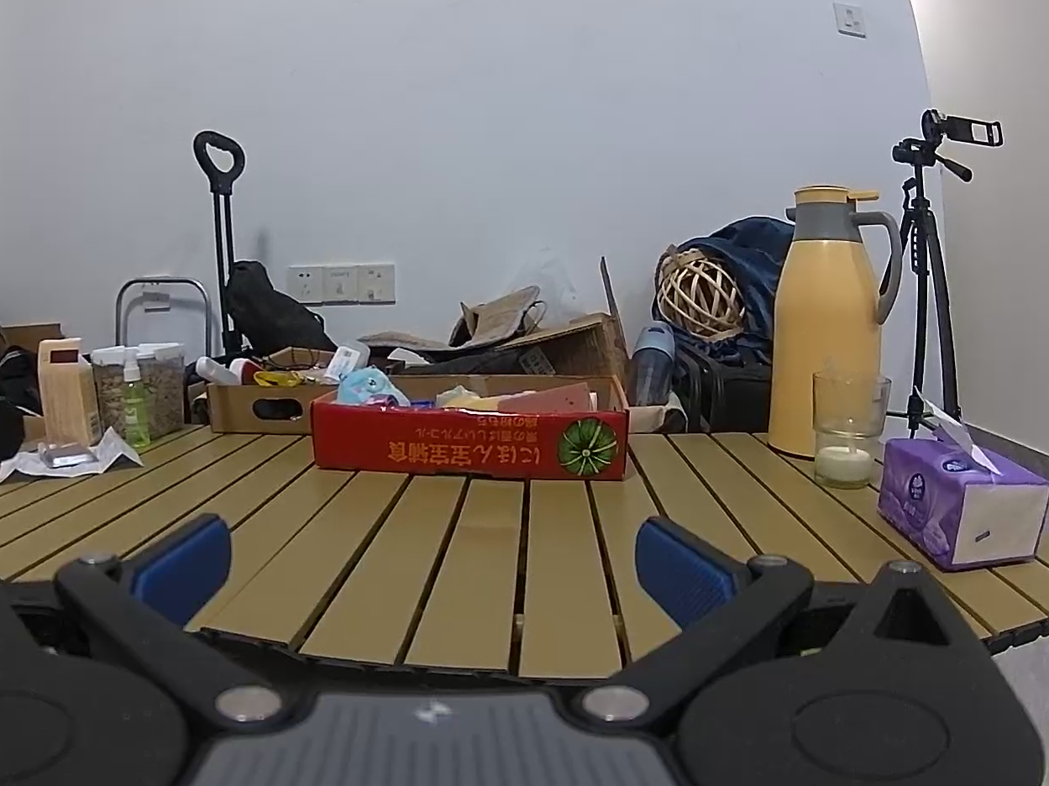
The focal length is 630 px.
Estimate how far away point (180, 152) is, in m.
1.425
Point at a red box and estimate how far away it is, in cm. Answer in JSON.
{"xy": [365, 440], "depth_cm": 63.8}
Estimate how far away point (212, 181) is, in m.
1.151
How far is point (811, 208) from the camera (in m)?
0.604
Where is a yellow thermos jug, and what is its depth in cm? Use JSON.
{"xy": [832, 311], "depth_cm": 58.1}
